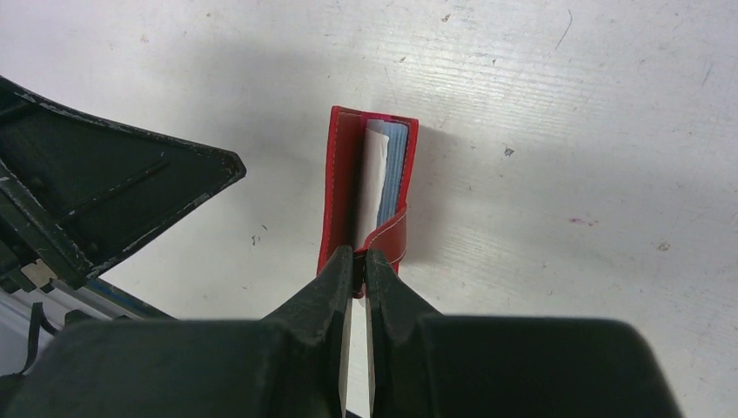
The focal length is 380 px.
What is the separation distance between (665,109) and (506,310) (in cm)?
13.9

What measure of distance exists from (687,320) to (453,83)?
0.598ft

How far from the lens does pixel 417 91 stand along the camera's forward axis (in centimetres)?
23.5

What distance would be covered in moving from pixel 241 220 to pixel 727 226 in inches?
12.06

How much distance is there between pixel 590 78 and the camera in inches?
7.82

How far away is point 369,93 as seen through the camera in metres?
0.247

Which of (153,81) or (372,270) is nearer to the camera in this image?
(372,270)

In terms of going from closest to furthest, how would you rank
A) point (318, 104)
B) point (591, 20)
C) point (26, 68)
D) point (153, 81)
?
point (591, 20), point (318, 104), point (153, 81), point (26, 68)

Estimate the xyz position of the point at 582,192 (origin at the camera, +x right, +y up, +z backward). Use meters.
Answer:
(0.121, 0.009, -0.209)

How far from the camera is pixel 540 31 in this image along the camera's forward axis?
204mm

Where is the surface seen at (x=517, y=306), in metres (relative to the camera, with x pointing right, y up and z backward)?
(0.094, -0.061, -0.233)

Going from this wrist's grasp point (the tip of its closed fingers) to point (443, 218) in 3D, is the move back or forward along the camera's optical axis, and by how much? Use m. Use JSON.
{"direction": "forward", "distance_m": 0.093}

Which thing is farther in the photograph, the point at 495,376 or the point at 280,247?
the point at 280,247

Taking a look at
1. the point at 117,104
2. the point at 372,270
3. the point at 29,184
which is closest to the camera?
the point at 372,270

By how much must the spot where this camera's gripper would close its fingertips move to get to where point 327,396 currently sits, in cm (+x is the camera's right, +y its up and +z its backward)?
(-0.4, -1.6, 8.0)

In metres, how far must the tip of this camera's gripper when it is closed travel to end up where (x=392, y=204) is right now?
0.048

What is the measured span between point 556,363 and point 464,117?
212mm

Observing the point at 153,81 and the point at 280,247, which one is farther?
the point at 153,81

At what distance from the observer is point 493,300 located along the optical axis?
239mm

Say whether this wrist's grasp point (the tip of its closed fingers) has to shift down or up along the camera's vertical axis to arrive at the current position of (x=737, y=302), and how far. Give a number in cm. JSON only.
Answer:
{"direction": "down", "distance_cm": 3.0}

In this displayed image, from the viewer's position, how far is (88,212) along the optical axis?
0.482 feet

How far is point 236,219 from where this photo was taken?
1.011ft

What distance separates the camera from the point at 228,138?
0.976ft

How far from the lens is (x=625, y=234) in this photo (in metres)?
0.204

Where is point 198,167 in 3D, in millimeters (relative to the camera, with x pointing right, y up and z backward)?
(-78, 19, -175)

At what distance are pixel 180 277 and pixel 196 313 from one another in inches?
1.42

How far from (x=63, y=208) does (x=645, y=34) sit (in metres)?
0.273
